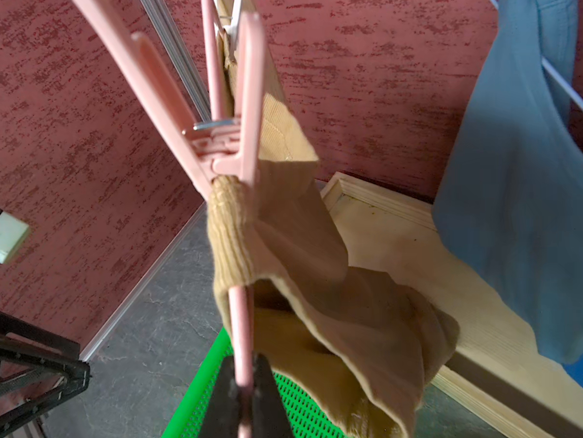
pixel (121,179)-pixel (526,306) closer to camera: Pixel (526,306)
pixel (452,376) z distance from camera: 18.7in
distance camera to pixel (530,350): 20.3in
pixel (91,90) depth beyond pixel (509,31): 11.0in
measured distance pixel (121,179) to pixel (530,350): 30.5in
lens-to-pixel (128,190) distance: 28.4in
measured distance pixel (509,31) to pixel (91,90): 26.0in
